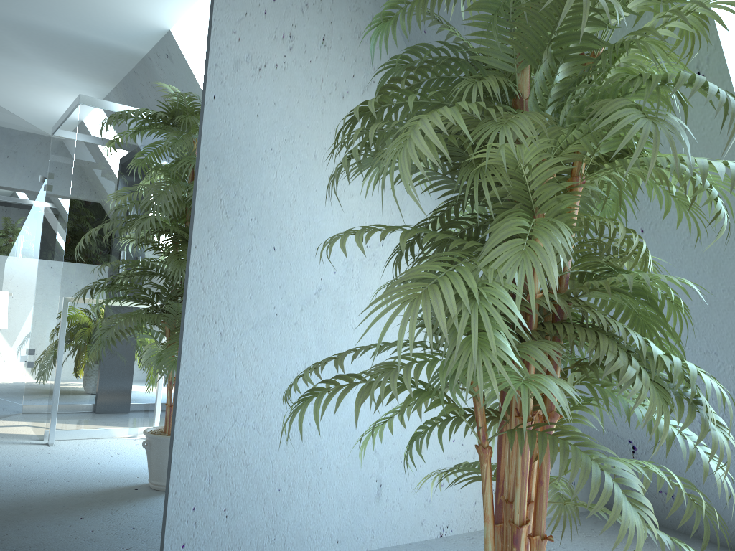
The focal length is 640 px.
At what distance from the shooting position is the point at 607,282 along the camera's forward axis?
4.02 ft

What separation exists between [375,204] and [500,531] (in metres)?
1.37

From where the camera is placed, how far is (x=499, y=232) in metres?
1.09

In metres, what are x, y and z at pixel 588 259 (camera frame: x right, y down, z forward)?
(0.50, -0.04, 1.44)

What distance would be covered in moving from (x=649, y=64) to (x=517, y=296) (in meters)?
0.88

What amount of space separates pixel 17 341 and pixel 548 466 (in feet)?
4.64

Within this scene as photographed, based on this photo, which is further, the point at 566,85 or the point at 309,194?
the point at 309,194

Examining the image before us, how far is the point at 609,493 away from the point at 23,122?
171cm

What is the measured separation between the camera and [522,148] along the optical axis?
103 cm

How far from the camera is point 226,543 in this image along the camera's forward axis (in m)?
2.06

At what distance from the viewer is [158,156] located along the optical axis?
6.46ft

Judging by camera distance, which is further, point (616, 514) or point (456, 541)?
point (456, 541)

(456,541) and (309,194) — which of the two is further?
(456,541)

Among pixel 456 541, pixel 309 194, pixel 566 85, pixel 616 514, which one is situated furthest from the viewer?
pixel 456 541

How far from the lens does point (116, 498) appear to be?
6.18ft

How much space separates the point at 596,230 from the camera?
148cm

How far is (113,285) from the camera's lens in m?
1.89

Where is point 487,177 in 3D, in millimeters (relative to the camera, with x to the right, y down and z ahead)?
(218, -177, 1152)

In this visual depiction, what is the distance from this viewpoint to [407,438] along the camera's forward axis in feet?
8.18

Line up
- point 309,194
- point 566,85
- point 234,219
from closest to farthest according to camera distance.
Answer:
1. point 566,85
2. point 234,219
3. point 309,194

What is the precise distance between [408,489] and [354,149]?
5.18 feet

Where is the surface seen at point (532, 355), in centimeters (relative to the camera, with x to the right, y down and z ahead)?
(28, 14, 110)

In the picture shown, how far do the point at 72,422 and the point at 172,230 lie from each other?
631 millimetres
